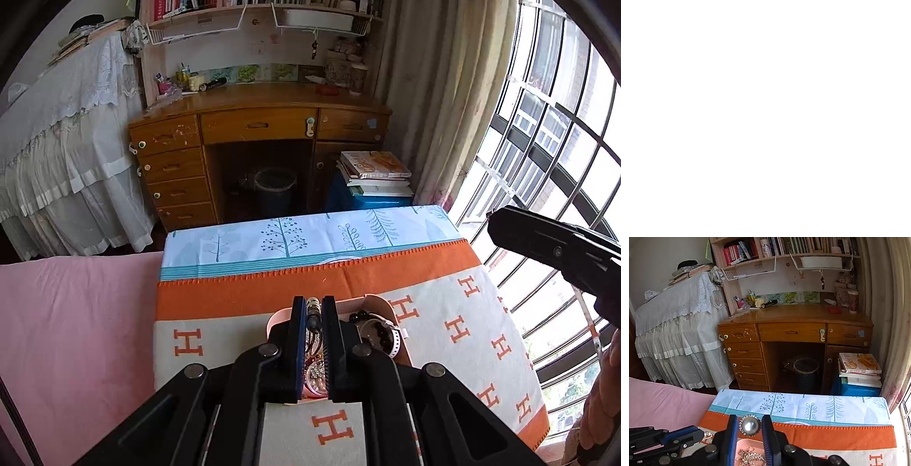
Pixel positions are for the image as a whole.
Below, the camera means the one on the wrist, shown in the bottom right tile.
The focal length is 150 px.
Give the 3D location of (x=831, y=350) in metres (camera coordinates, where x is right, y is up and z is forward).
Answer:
(0.448, 0.025, 1.040)

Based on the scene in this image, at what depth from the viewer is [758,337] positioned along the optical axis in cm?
117.1

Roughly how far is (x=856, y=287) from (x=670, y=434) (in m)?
1.483

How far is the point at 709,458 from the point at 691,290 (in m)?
1.475

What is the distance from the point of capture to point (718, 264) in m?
1.142

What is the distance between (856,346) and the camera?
3.166 feet

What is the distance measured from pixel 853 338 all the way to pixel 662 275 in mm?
2396

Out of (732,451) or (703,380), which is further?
(703,380)

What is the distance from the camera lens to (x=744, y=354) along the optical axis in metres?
1.291

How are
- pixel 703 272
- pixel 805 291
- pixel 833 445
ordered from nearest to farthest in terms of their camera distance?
pixel 833 445 < pixel 703 272 < pixel 805 291

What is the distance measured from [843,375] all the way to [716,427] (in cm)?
70.9

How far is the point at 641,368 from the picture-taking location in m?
2.376

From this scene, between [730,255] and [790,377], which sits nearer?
[730,255]

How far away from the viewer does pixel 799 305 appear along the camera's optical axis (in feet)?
4.368

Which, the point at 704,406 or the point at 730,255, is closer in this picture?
the point at 704,406

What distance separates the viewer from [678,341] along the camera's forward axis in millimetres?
1285

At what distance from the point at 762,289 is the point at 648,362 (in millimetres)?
1809

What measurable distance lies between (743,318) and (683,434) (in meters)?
1.143

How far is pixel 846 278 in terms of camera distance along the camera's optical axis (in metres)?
1.114

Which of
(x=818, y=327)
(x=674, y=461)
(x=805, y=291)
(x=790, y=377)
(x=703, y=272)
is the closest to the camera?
(x=674, y=461)

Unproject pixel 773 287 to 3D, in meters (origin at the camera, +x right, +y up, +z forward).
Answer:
(0.055, 0.651, 1.452)

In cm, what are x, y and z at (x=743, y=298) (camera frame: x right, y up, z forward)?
(-26.2, 56.2, 152.2)

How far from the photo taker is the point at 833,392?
104.6 centimetres
